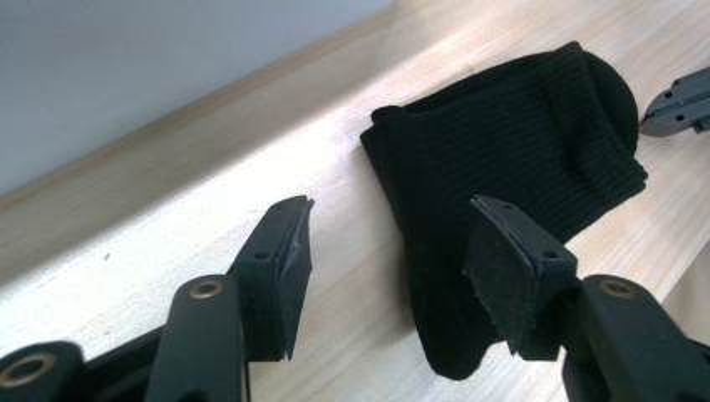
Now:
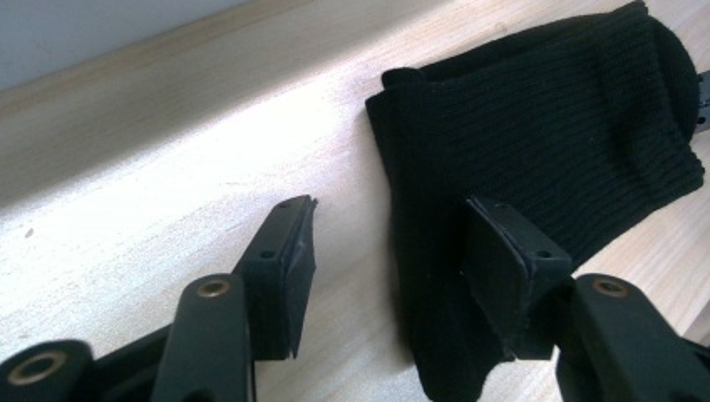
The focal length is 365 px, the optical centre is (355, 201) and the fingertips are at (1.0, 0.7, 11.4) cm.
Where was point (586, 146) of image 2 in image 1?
[545, 160]
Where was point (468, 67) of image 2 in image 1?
[441, 102]
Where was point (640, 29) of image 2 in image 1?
[577, 64]
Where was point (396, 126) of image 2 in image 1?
[388, 149]
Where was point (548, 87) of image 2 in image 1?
[508, 114]
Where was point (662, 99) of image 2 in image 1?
[600, 120]
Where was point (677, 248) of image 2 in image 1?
[637, 247]
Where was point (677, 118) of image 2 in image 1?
[617, 133]
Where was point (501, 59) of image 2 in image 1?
[467, 94]
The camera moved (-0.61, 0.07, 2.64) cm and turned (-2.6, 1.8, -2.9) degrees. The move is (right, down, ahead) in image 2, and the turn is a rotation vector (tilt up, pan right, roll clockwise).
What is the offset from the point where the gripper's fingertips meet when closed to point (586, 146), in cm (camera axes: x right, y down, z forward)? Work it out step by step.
In image 1: (545, 160)
Lens distortion: small
Corrected for the turn = (545, 160) rotated by (2.6, -1.8, 2.9) degrees = (534, 153)
Disparity in x = 534 - 586 = -52 px
Pixels from centre = 534 - 355 = 179 px
Depth = (focal length * move right - pixels from centre * move ahead) / disparity = (365 * (-0.61) - 179 * 2.64) / (-52) = (-222.65 - 472.56) / (-52) = -695.21 / (-52) = 13.4 cm
Right of the camera = (x - centre x) * depth / focal length = (586 - 355) * 13.4 / 365 = 8.5 cm
Down from the camera = (y - centre y) * depth / focal length = (146 - 201) * 13.4 / 365 = -2.0 cm
Offset = (right, down, depth) - fingertips = (8.5, -2.0, 13.4) - (1.0, 0.7, 11.4) = (7.5, -2.7, 2.0) cm
Between the fingers? no
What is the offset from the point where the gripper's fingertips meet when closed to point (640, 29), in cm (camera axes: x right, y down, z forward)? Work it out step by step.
In image 1: (577, 64)
Lens distortion: small
Corrected for the turn = (577, 64) rotated by (2.6, -1.8, 2.9) degrees = (572, 59)
Disparity in x = 572 - 640 = -68 px
Pixels from centre = 572 - 355 = 217 px
Depth = (focal length * move right - pixels from centre * move ahead) / disparity = (365 * (-0.61) - 217 * 2.64) / (-68) = (-222.65 - 572.88) / (-68) = -795.53 / (-68) = 11.7 cm
Right of the camera = (x - centre x) * depth / focal length = (640 - 355) * 11.7 / 365 = 9.1 cm
Down from the camera = (y - centre y) * depth / focal length = (29 - 201) * 11.7 / 365 = -5.5 cm
Offset = (right, down, depth) - fingertips = (9.1, -5.5, 11.7) - (1.0, 0.7, 11.4) = (8.1, -6.2, 0.3) cm
Between the fingers? no
